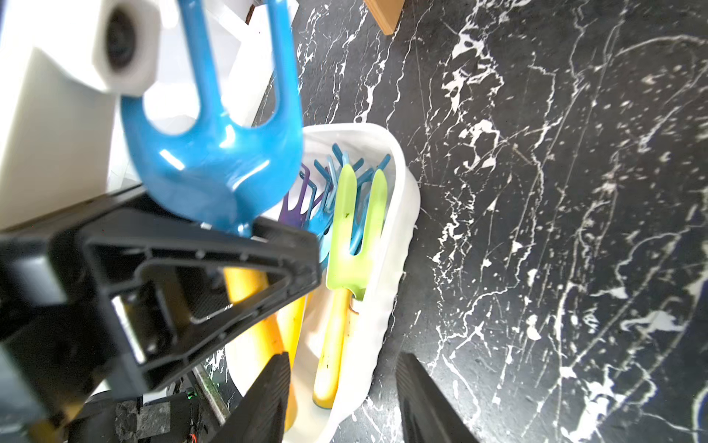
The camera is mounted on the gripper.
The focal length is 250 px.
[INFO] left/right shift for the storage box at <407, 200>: 5 centimetres right
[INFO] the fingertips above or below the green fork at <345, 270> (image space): below
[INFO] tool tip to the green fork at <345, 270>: 11 centimetres
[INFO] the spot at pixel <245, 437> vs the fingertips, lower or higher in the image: lower
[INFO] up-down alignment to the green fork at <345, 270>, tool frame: 3 centimetres down
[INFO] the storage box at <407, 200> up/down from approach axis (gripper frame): 2 centimetres up
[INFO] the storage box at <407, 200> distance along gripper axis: 11 centimetres
